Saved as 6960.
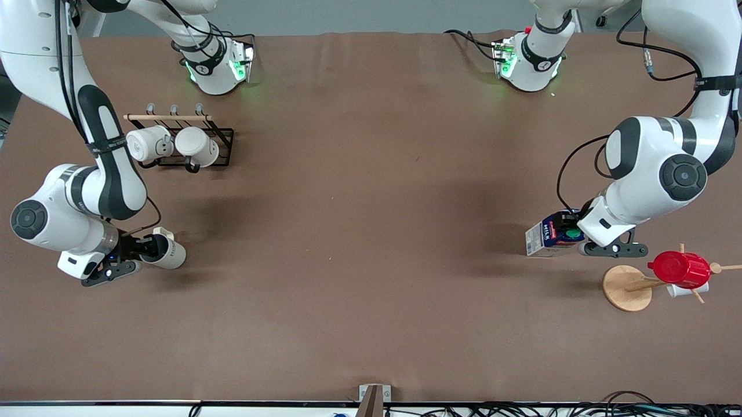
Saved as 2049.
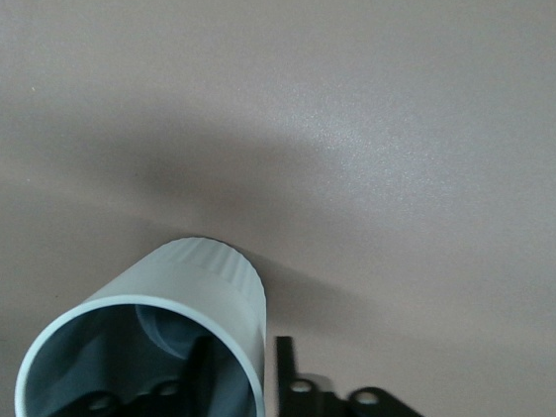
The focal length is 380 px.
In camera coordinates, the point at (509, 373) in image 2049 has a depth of 22.0 cm.
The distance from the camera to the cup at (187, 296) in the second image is 12.9 cm.
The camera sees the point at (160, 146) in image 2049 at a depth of 20.4 cm.
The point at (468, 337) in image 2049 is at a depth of 21.8 cm.
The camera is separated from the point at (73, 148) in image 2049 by 20.5 cm.
